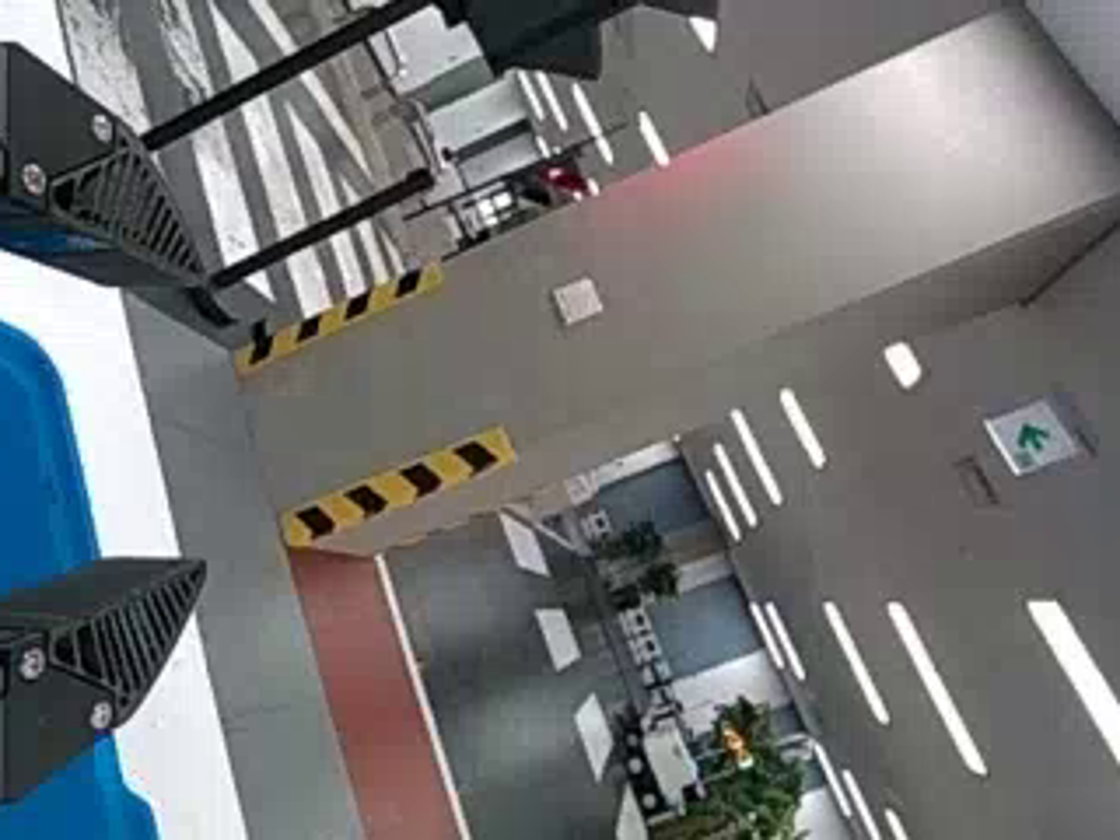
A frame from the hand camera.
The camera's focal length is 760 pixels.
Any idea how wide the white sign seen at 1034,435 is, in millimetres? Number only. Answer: 256
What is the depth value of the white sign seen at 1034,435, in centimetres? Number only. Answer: 279.3
